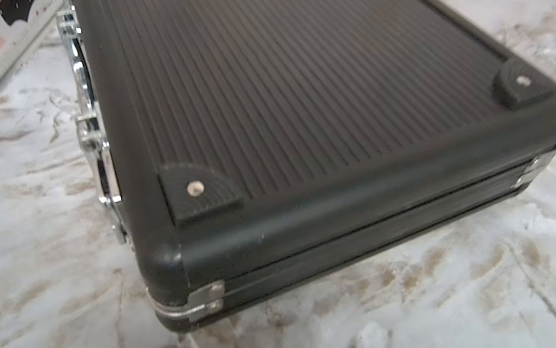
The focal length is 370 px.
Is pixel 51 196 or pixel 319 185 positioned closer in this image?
pixel 319 185

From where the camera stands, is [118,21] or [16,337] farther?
[118,21]

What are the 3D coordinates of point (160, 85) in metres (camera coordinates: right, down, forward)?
(-0.053, -0.037, 0.160)

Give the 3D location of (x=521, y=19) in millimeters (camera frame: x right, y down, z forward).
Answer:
(210, -125, 348)

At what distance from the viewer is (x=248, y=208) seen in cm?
12.4

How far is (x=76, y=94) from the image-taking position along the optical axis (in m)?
0.25

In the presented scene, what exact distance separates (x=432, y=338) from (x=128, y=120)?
6.13 inches

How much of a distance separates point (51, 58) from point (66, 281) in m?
0.19

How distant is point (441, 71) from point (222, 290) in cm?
13.6

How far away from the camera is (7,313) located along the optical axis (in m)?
0.15

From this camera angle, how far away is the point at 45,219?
0.597 ft

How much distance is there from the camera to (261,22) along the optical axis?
19.7 cm

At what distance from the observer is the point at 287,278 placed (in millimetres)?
149

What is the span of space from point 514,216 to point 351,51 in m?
0.12

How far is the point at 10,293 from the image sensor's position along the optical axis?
156 millimetres

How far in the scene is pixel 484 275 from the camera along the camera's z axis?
187mm

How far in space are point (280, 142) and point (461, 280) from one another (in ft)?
0.37

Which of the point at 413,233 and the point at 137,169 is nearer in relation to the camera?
the point at 137,169

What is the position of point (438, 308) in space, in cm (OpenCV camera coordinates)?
(7.2, 5.8, 17.4)

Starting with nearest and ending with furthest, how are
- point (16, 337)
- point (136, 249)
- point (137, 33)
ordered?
1. point (136, 249)
2. point (16, 337)
3. point (137, 33)

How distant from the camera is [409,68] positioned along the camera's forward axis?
0.591ft

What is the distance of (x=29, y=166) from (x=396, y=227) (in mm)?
205

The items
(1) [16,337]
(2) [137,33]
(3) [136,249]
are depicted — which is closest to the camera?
(3) [136,249]
